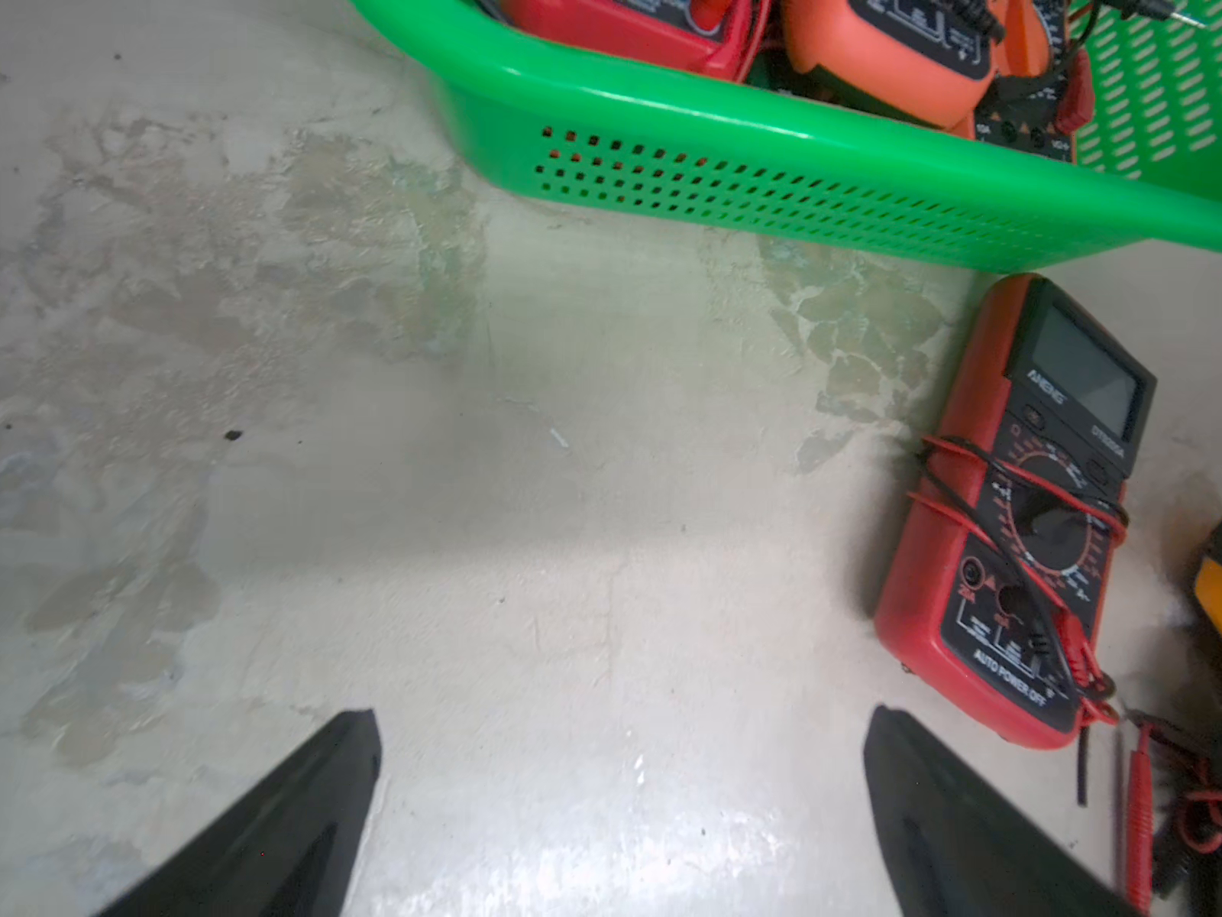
Tip to tip, the dark multimeter measures about 0.183m.
